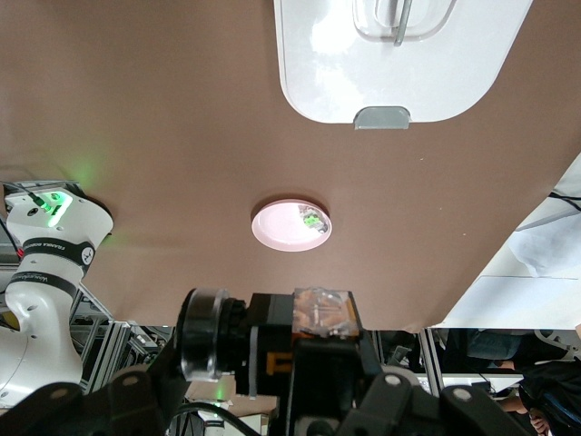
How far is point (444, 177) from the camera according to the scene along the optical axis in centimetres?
69.9

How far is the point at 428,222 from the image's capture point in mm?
817

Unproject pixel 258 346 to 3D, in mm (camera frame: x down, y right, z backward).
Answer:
(42, -12, -118)

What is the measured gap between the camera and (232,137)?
0.629 meters

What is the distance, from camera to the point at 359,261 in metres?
0.950

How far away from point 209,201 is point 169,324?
745mm

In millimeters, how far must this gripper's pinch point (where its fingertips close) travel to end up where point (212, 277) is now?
895

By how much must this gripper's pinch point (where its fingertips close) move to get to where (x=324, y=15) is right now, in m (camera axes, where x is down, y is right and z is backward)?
(-0.258, 0.040, -0.168)

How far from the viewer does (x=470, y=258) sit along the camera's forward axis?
3.057 ft

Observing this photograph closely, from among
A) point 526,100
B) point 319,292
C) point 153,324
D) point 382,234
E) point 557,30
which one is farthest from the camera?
point 153,324

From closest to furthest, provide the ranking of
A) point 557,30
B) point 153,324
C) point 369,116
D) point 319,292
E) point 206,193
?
point 319,292 < point 369,116 < point 557,30 < point 206,193 < point 153,324

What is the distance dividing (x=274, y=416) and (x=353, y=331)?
41 millimetres

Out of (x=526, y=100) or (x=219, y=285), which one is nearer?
(x=526, y=100)

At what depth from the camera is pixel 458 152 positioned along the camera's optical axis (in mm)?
648

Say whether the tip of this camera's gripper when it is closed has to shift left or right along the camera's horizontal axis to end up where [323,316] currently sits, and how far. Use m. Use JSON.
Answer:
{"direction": "right", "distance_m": 0.021}

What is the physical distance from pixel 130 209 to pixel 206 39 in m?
0.447

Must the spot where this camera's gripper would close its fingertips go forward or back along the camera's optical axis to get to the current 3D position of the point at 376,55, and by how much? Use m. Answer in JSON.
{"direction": "forward", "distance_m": 0.195}

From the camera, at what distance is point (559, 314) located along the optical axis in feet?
4.002

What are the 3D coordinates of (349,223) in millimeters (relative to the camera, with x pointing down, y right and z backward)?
(5, 131, -820)

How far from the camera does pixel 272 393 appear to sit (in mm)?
122

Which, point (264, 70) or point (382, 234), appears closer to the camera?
point (264, 70)

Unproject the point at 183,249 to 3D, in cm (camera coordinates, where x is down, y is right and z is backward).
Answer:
(7.2, -28.5, -91.4)

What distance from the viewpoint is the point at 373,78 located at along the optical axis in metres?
0.379

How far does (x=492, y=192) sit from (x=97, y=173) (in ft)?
2.658

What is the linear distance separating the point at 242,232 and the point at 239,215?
61 millimetres

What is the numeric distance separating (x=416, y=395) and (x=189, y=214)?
74.9 centimetres

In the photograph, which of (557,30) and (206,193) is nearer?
(557,30)
